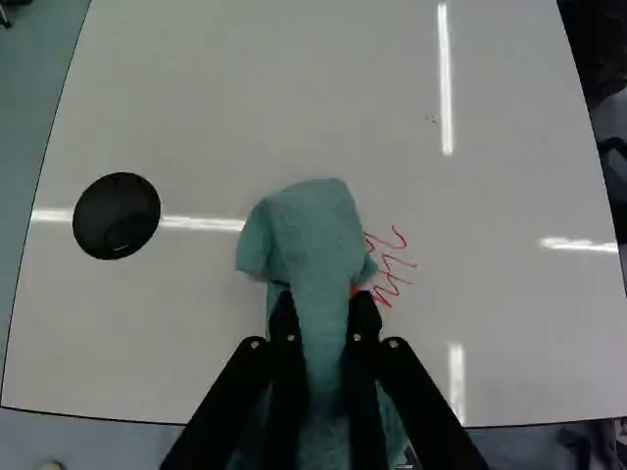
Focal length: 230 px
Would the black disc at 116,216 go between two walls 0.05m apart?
No
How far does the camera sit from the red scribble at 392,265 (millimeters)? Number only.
209
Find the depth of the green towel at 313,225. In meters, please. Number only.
0.172
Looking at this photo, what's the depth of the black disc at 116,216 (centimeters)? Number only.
20.8
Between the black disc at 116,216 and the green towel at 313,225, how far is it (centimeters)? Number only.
18.2
